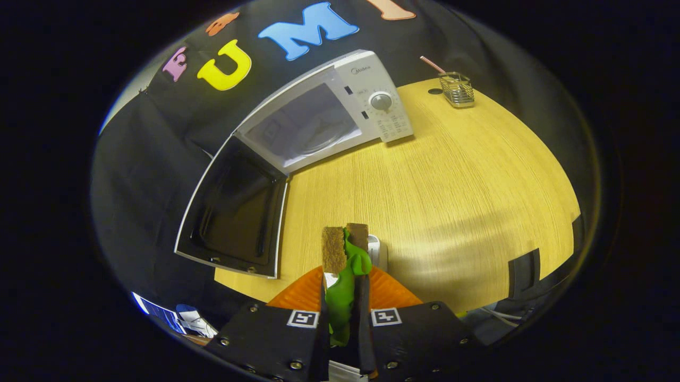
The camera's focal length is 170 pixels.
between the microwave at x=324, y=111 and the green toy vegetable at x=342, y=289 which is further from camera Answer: the microwave
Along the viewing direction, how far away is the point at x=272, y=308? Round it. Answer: 0.07 meters
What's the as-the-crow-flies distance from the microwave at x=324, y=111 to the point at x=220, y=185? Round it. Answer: 0.30 meters
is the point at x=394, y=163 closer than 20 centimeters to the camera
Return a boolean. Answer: false
